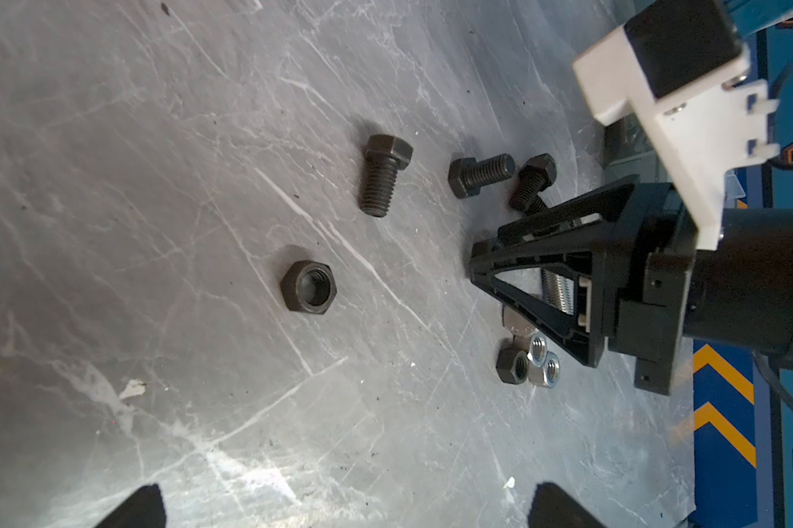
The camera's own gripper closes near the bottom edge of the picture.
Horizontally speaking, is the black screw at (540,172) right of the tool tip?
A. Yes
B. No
A. Yes
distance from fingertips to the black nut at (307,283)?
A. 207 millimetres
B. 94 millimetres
B. 94 millimetres
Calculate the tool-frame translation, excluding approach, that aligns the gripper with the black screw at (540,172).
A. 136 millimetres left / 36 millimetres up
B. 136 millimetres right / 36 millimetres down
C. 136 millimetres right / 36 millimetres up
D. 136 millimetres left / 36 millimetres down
C. 136 millimetres right / 36 millimetres up
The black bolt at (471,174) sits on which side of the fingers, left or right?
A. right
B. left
A. right
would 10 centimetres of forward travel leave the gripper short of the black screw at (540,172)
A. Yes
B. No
A. Yes
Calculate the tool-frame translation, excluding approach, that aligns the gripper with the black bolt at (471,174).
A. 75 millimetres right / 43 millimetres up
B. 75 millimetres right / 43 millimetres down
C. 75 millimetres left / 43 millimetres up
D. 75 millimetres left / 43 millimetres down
A. 75 millimetres right / 43 millimetres up
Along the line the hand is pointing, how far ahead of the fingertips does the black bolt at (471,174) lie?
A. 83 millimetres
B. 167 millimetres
B. 167 millimetres
